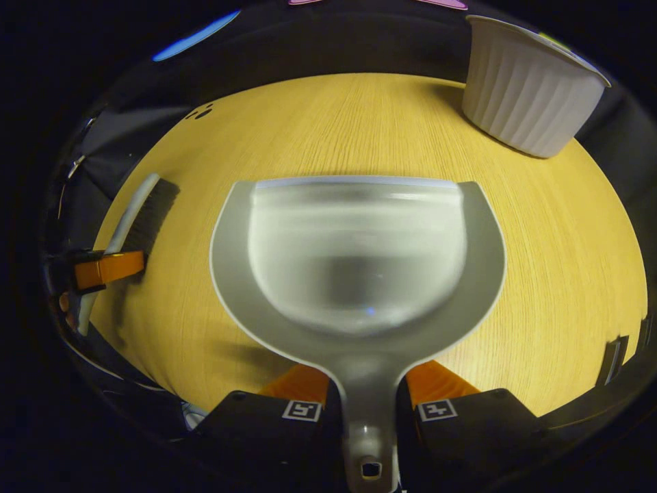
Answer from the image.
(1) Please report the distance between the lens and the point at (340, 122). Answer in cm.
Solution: Around 25.4 cm.
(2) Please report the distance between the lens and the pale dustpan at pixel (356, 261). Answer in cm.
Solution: Around 15.5 cm.
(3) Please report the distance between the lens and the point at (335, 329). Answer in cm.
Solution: Around 13.6 cm.
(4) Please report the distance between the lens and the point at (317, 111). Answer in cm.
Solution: Around 28.0 cm.
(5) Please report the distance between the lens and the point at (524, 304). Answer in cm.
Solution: Around 11.8 cm.
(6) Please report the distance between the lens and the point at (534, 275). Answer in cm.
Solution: Around 12.5 cm.
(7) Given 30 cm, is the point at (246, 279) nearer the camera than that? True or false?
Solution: True.
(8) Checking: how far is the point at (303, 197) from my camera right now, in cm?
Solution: Around 17.3 cm.
